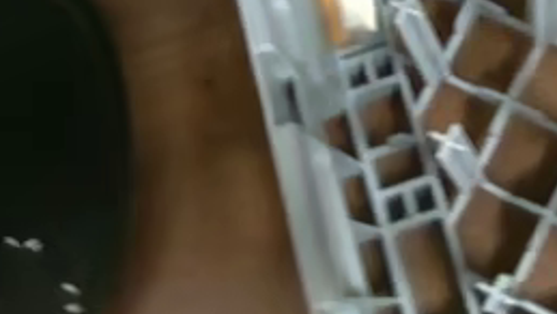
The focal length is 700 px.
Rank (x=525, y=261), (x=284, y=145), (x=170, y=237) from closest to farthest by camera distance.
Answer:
(x=284, y=145) < (x=525, y=261) < (x=170, y=237)

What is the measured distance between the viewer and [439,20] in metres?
0.331

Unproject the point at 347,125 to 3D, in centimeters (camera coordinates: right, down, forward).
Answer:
(3.4, -1.5, 33.3)

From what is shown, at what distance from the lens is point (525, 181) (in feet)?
0.998

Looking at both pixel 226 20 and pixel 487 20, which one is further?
pixel 226 20

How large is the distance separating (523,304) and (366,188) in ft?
0.285

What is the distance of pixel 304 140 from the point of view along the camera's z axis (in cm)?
25.3

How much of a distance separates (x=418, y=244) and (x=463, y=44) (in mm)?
98

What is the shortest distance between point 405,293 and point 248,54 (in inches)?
6.01

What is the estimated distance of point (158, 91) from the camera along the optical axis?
0.393 meters

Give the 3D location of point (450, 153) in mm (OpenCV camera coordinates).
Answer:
(72, -1, 286)

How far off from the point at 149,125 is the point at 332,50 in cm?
11.5

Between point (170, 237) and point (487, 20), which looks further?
point (170, 237)

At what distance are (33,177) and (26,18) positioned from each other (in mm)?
97

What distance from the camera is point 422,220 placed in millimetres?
306

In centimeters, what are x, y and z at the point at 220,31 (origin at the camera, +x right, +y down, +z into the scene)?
(-3.0, -6.9, 38.7)

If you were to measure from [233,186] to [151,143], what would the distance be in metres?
0.055

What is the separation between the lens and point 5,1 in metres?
0.441

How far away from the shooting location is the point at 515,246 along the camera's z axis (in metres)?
0.300

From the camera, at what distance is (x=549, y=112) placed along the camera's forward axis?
1.003ft

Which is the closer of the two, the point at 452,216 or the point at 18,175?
the point at 452,216

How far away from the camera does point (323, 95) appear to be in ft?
0.980

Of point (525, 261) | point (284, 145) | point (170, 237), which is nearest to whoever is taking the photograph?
point (284, 145)
